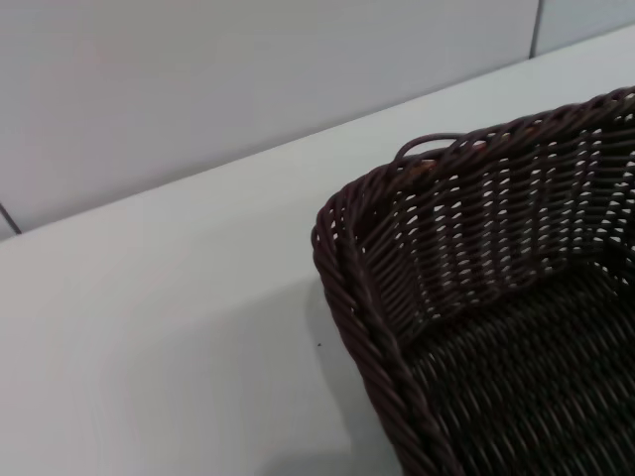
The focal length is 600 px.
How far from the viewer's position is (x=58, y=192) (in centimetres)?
45.7

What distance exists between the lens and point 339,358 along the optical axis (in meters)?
0.343

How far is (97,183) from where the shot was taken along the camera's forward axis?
46.3 cm
